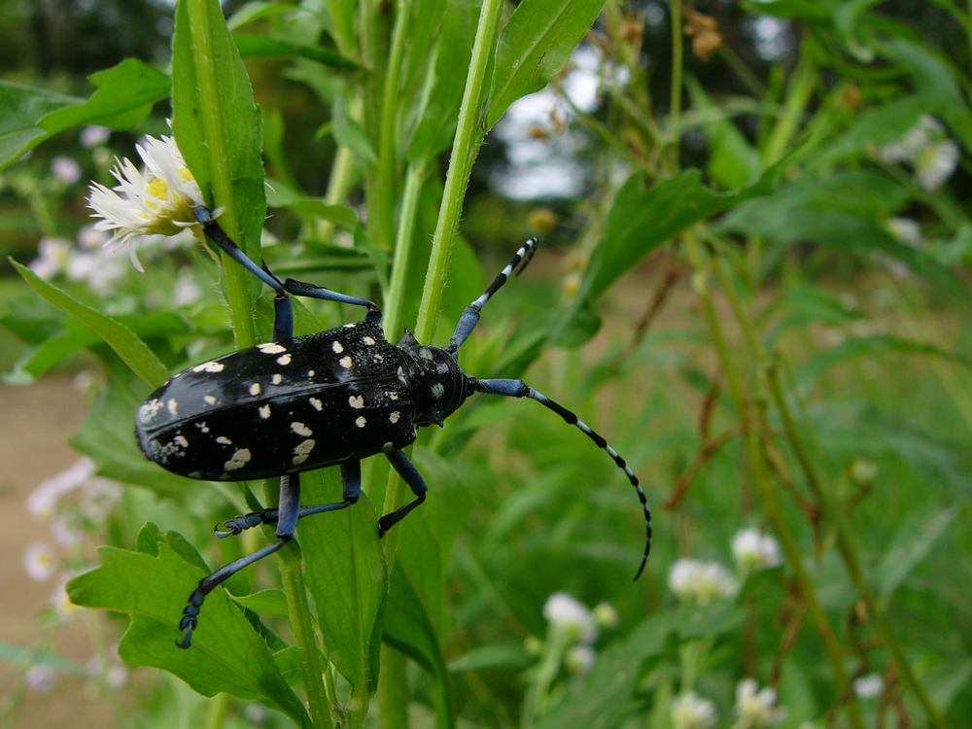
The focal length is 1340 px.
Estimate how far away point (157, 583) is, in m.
0.10
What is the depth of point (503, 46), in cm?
11.2
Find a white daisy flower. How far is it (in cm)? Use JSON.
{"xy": [147, 196], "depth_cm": 11.7}
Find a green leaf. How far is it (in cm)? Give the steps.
Pixel: (344, 577)
Edge pixels: (329, 468), (364, 690)
Size in the image = √((364 - 329)² + (690 - 468)²) = 225 px
Actual size ≈ 1.9 cm
Depth = focal length × actual size / size in the image = 1340 × 1.9 / 225 = 11.3 cm
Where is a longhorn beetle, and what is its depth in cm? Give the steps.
Pixel: (318, 408)
Edge pixels: (139, 443), (571, 412)
Size in the image = √((571 - 139)² + (443 - 412)²) = 433 px
Actual size ≈ 4.0 cm
Depth = focal length × actual size / size in the image = 1340 × 4.0 / 433 = 12.4 cm
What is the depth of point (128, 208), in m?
0.12
